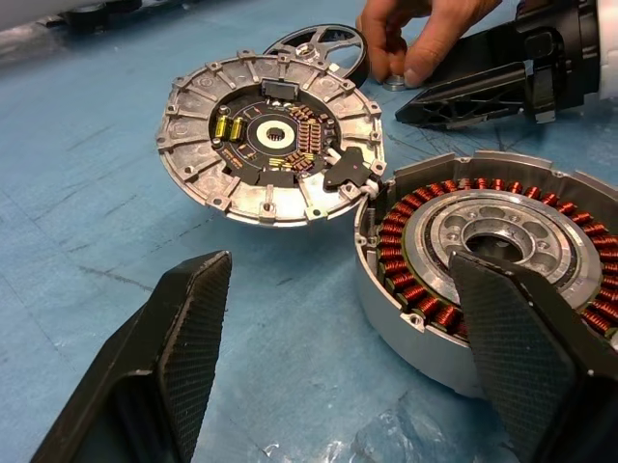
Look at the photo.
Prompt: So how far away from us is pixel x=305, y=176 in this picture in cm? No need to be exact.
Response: 15

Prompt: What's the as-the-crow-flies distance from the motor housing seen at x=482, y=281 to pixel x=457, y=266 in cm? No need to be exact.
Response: 2

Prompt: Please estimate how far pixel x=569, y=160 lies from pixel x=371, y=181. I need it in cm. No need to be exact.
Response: 12

